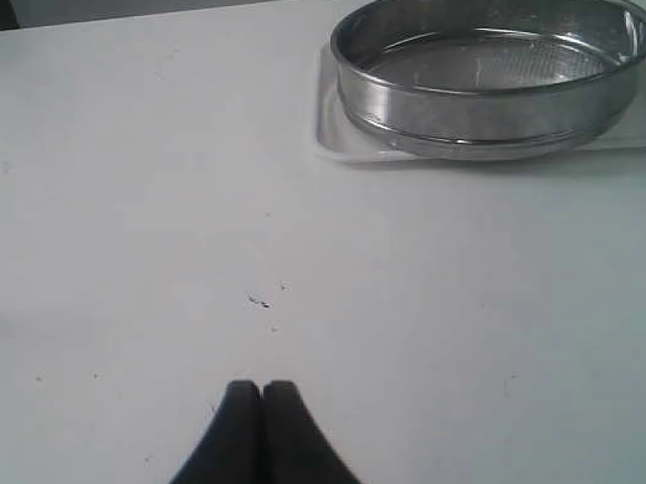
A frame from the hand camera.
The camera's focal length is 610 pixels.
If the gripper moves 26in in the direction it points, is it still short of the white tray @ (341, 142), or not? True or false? False.
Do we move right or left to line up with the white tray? right
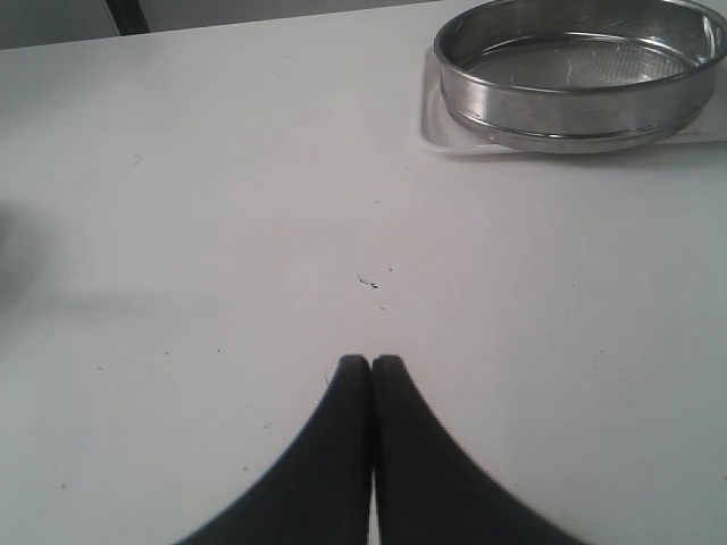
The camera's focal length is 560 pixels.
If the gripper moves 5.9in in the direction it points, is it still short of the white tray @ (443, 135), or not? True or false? True.
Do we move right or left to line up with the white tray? right
